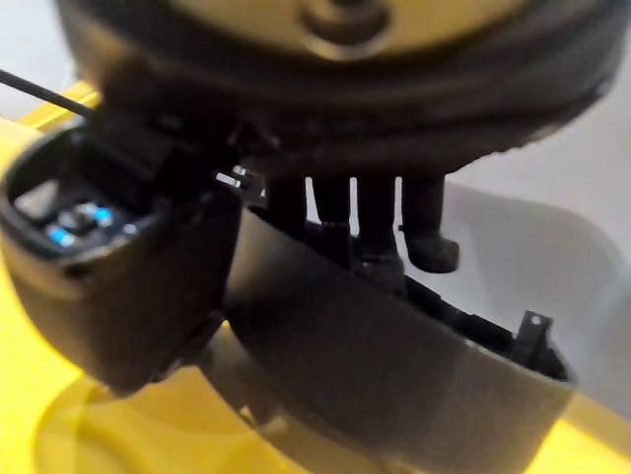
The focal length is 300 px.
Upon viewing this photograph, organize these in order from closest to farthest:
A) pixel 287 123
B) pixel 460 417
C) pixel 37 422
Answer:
pixel 287 123 < pixel 460 417 < pixel 37 422

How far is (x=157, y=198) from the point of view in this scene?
0.059 m

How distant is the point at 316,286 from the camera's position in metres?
0.083

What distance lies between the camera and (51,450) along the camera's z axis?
10.6cm

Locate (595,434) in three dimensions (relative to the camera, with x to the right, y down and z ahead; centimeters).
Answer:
(23.0, 16.2, 24.5)

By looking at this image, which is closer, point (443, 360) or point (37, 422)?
point (443, 360)

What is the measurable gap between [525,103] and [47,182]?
10.0 centimetres

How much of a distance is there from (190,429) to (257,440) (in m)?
0.026

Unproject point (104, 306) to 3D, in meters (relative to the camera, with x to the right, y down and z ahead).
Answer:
(-0.051, 0.015, 0.070)

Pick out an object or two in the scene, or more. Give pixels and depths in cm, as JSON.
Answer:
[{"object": "plastic housing", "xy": [394, 366], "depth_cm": 7.8}]

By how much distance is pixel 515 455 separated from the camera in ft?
0.287

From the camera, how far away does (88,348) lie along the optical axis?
0.076 metres

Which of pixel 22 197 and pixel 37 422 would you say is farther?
pixel 37 422

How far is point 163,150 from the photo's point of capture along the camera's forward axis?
0.058 metres

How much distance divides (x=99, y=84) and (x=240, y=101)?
0.034 m

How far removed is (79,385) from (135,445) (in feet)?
0.125

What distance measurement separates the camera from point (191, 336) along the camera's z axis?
8.3 centimetres

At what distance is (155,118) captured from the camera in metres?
0.057
